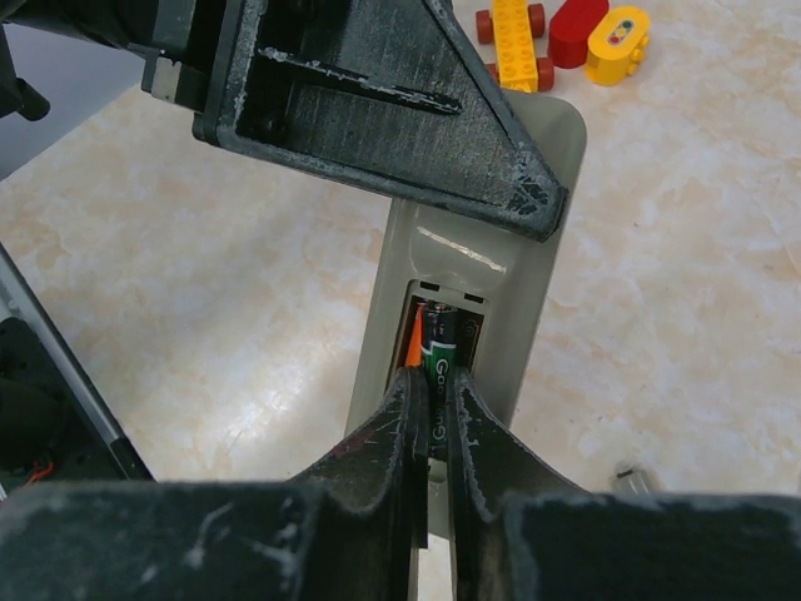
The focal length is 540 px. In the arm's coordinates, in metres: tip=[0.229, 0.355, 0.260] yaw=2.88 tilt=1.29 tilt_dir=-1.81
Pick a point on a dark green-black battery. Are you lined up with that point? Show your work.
Dark green-black battery: pixel (438, 313)
Spot straight below the gripper: (478, 477)
Gap right in the picture ≈ 0.001 m
Gap up in the picture ≈ 0.016 m
Picture right, in the arm's axes = (cos(yaw), sin(yaw)) = (cos(2.88), sin(2.88)) = (-0.966, 0.259)
Picture up, in the arm's axes = (-sin(yaw), cos(yaw)) = (-0.259, -0.966)
Move = gap right × picture right + gap up × picture up = 0.001 × (-0.966, 0.259) + 0.016 × (-0.259, -0.966) = (-0.005, -0.015) m
New position = tip + move = (0.229, 0.355) + (-0.005, -0.015) = (0.224, 0.340) m
Length of the move = √((-0.005)² + (-0.015)²) = 0.016 m
Lined up (within 0.02 m)? 0.016 < 0.02, so yes
